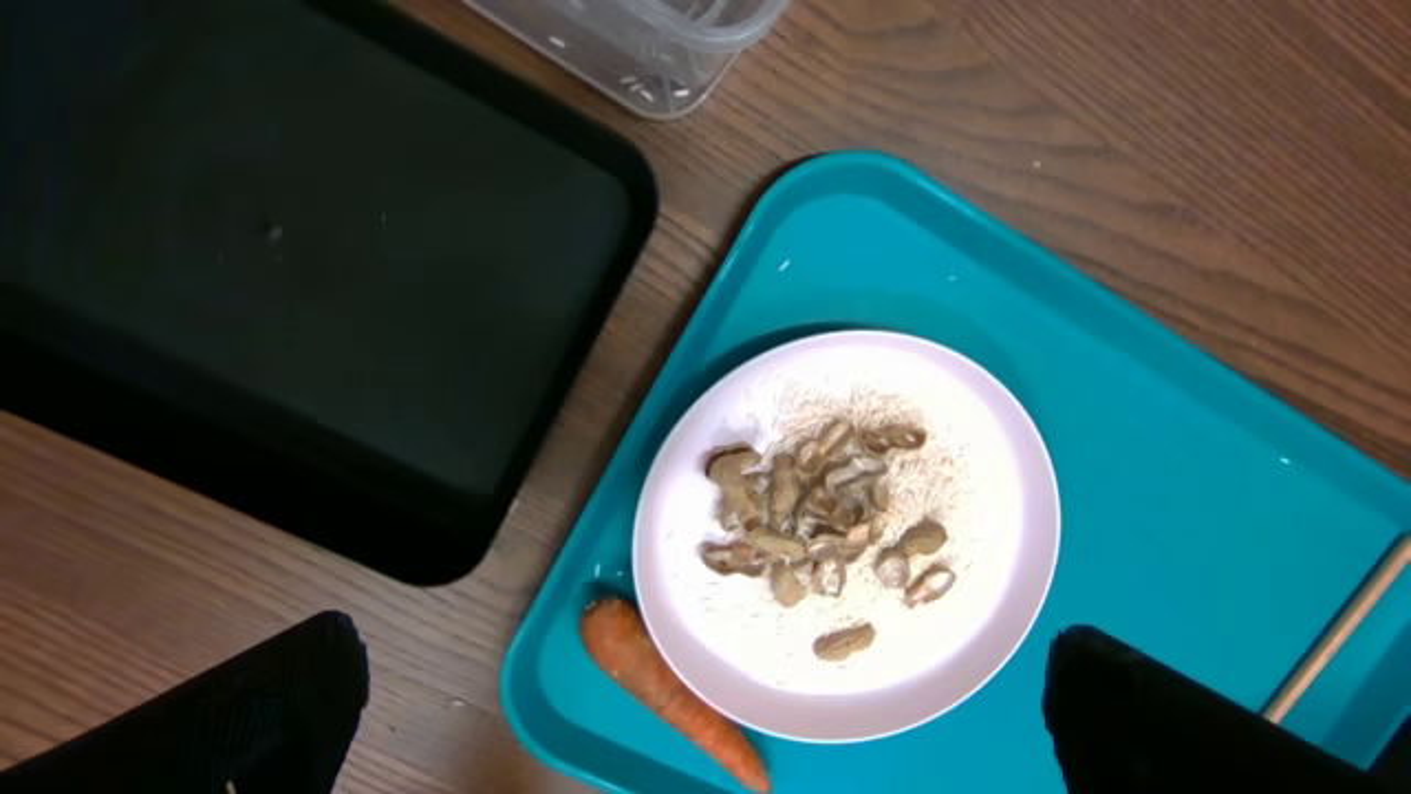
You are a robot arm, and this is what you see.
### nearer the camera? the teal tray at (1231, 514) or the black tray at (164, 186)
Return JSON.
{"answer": "black tray"}

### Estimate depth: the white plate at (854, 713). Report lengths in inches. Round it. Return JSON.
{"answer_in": 13}

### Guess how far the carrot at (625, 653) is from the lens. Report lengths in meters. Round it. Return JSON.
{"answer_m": 0.30}

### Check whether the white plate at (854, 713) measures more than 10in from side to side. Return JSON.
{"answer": false}

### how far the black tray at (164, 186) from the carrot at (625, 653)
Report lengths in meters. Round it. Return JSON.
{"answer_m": 0.26}

